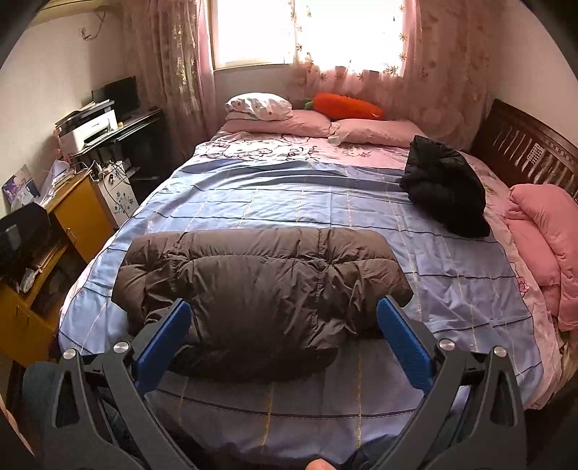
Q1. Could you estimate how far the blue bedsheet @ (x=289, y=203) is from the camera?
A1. about 79.5 cm

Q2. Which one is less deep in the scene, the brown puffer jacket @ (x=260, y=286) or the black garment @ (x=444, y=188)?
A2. the brown puffer jacket

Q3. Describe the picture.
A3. A dark puffy garment lies spread on a bed with a blue striped sheet, with pillows and a curtained window behind it and black gripper parts in the foreground.

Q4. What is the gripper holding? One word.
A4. Nothing

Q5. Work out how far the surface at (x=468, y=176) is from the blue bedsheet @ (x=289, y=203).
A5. about 70.4 cm

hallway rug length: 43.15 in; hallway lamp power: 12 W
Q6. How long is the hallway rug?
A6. The hallway rug is 43.15 in long.

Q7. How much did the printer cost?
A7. Can't tell from the photo.

